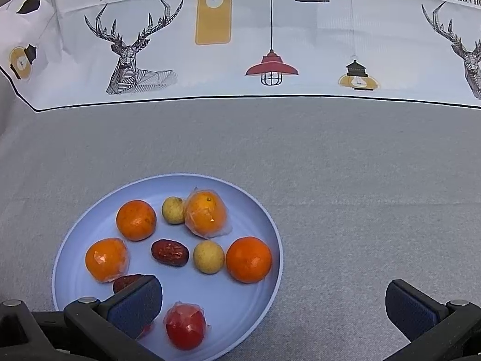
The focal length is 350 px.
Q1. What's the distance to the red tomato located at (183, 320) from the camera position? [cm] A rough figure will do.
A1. approximately 22 cm

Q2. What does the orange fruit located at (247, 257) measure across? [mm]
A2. approximately 36 mm

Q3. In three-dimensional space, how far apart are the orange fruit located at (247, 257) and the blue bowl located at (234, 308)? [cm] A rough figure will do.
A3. approximately 4 cm

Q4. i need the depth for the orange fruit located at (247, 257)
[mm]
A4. approximately 260 mm

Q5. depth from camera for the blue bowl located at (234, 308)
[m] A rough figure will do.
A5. approximately 0.26 m

